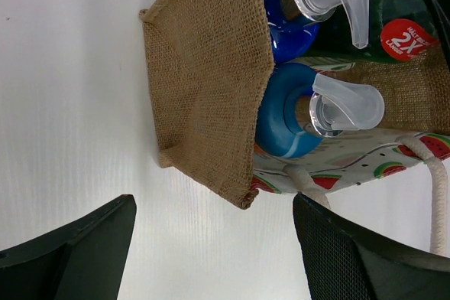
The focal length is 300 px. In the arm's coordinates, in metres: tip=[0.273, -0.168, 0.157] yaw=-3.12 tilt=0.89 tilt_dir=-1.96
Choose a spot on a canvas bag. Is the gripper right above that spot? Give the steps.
Canvas bag: at (209, 59)
Where the gripper would land: (147, 173)
Gap right in the picture ≈ 0.019 m
Gap up in the picture ≈ 0.082 m
Picture right, in the arm's axes = (cos(yaw), sin(yaw)) = (cos(-3.12), sin(-3.12)) = (-1.000, -0.022)
Picture up, in the arm's axes = (-sin(yaw), cos(yaw)) = (0.022, -1.000)
Move = gap right × picture right + gap up × picture up = 0.019 × (-1.000, -0.022) + 0.082 × (0.022, -1.000) = (-0.017, -0.082) m
Target = tip + move = (0.273, -0.168) + (-0.017, -0.082) = (0.256, -0.250) m
Length of the move = √((-0.017)² + (-0.082)²) = 0.084 m
Lined up (within 0.02 m)? 0.084 ≥ 0.02, so no
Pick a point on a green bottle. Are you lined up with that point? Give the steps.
Green bottle: at (401, 28)
Where the gripper would land: (147, 173)
Gap right in the picture ≈ 0.108 m
Gap up in the picture ≈ 0.093 m
Picture right, in the arm's axes = (cos(yaw), sin(yaw)) = (cos(-3.12), sin(-3.12)) = (-1.000, -0.022)
Picture up, in the arm's axes = (-sin(yaw), cos(yaw)) = (0.022, -1.000)
Move = gap right × picture right + gap up × picture up = 0.108 × (-1.000, -0.022) + 0.093 × (0.022, -1.000) = (-0.106, -0.095) m
Target = tip + move = (0.273, -0.168) + (-0.106, -0.095) = (0.167, -0.263) m
Length of the move = √((-0.106)² + (-0.095)²) = 0.142 m
Lined up (within 0.02 m)? 0.142 ≥ 0.02, so no
